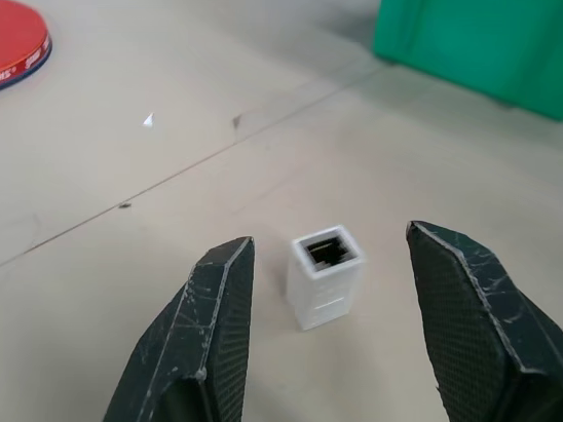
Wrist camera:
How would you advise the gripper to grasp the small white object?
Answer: It should close its fingers gently on two opposite outer sides of the object, keeping clear of the opening in its top.
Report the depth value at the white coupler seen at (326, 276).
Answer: 0.127 meters
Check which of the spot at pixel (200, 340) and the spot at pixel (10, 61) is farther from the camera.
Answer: The spot at pixel (10, 61)
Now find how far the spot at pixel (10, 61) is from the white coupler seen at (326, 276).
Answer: 0.251 meters
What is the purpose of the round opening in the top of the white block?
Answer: The opening is square, not round, and its purpose is not evident.
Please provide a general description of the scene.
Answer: Two dark gripper fingers extend over a pale, slightly marked surface, with a small white block that has a square opening in its top standing between and beyond them. Part of a round red object appears in the upper left corner, and part of a green object appears in the upper right. A thin dark line runs diagonally across the surface.
